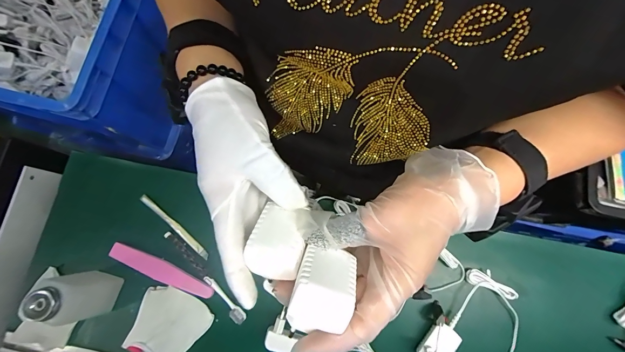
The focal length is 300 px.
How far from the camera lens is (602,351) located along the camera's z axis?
0.463 m

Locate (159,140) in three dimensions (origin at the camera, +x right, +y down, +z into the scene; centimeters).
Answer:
(-36.4, -8.4, 71.5)

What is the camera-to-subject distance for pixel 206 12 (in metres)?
0.264

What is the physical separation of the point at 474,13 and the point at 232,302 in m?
0.471

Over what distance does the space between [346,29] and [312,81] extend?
0.075 m

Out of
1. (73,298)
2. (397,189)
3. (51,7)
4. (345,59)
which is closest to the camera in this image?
(345,59)

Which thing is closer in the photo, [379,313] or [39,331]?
[379,313]

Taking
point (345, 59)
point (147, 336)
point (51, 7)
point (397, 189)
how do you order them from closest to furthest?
point (345, 59) < point (397, 189) < point (147, 336) < point (51, 7)

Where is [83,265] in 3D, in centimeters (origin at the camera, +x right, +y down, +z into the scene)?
(-36.6, 14.4, 48.0)

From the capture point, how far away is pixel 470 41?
5.85 inches

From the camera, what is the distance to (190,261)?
1.575 ft

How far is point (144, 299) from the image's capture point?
0.452 meters

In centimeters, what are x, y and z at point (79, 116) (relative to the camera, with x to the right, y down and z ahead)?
(-35.8, -9.1, 46.0)

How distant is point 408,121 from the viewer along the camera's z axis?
218 millimetres

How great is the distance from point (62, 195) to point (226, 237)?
470 mm

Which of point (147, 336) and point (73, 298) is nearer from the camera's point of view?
point (73, 298)

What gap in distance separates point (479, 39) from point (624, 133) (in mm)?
205

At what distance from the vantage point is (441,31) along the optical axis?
151mm

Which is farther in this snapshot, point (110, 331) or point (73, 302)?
point (110, 331)

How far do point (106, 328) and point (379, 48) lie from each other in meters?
0.559

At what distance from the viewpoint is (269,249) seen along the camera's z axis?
20.7 cm

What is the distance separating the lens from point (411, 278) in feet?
0.643

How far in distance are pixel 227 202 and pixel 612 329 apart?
620mm
